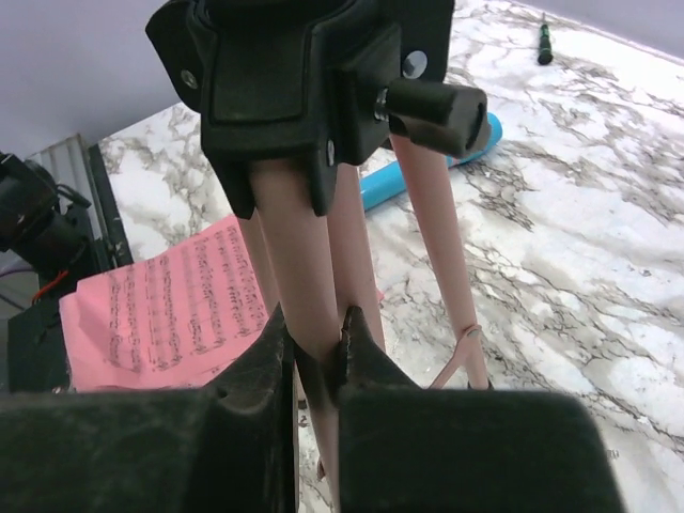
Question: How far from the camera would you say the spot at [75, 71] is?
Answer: ~640 mm

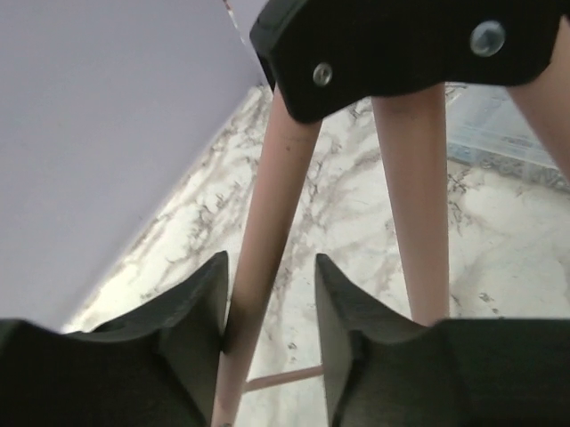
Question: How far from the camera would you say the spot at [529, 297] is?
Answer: ~270 mm

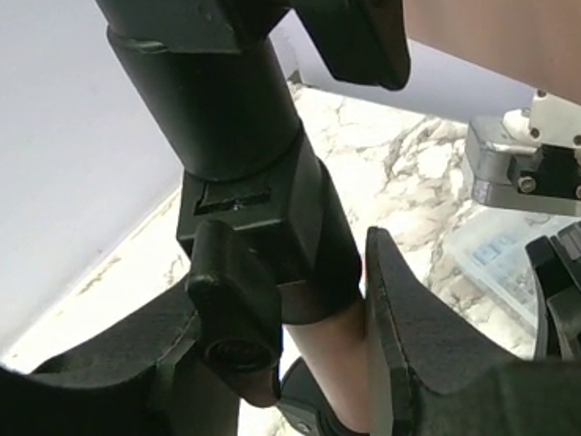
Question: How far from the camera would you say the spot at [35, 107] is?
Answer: ~637 mm

